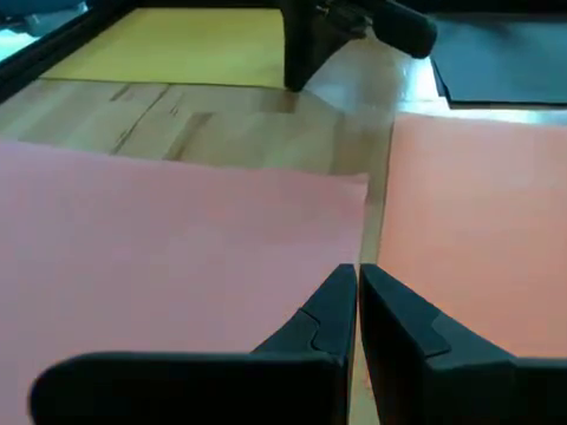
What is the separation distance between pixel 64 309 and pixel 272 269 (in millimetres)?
108

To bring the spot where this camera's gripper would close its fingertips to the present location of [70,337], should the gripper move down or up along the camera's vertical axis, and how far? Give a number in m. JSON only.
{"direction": "down", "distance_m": 0.041}

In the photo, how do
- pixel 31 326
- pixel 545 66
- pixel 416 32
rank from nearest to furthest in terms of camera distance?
pixel 31 326, pixel 416 32, pixel 545 66

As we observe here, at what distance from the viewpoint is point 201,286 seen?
21.0 centimetres

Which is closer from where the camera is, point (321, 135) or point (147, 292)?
point (147, 292)

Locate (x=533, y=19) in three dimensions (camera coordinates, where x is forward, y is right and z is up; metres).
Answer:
(0.447, 0.313, 0.242)

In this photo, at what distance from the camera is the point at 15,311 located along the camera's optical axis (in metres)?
0.211

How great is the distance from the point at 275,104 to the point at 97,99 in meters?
0.174

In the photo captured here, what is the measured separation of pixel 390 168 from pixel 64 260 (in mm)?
214

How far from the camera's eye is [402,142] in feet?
0.950

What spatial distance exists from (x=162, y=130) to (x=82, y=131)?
6.9 cm

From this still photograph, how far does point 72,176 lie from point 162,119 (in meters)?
0.089

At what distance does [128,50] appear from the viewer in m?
0.471

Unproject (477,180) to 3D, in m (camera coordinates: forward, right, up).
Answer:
(0.248, 0.133, 0.022)

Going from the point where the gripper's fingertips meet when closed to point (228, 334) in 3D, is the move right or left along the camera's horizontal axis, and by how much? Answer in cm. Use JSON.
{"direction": "left", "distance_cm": 4.8}

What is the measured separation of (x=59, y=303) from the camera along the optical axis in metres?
0.211

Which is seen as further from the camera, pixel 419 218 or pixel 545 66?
pixel 545 66

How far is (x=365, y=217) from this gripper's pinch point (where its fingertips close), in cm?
13.1

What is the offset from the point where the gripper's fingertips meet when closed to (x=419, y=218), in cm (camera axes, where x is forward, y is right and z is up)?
(12.1, 6.3, 1.6)

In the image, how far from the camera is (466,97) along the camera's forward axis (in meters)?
0.324

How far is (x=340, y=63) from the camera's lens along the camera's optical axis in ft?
1.327

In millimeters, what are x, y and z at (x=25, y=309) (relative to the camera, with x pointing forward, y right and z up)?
(211, -133, -51)

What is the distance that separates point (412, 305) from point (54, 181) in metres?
0.290

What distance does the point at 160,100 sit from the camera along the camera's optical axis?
0.372 metres

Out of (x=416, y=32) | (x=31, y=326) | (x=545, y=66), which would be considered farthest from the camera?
(x=545, y=66)

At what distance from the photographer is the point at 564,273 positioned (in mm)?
188

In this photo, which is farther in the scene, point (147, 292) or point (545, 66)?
point (545, 66)
